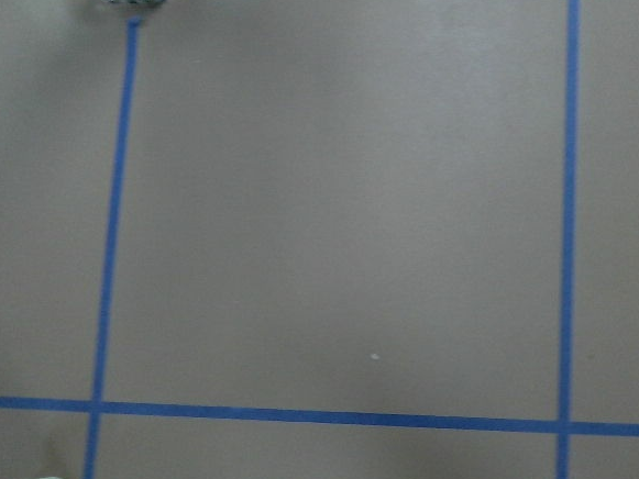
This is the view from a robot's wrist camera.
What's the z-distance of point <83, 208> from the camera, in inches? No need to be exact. approximately 17 in
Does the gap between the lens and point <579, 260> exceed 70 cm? no
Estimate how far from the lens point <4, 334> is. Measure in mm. approximately 420 mm
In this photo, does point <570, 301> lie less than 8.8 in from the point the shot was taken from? no
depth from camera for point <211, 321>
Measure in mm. approximately 415 mm
